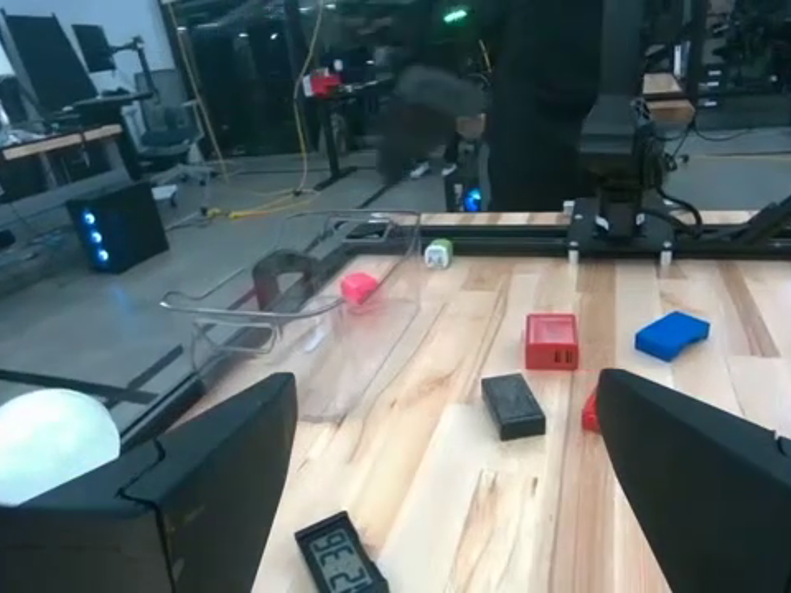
**Question:** Were this image turned on its side clockwise, would the blue block seen at [678, 330] be shown above or below the red block seen at [551, 326]? Answer in JSON.
**Answer:** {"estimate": "below"}

**Question:** Explaining to a person looking back at the camera: is the blue block seen at [678, 330] on their right or left relative to the red block seen at [551, 326]? Answer in JSON.
**Answer:** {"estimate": "left"}

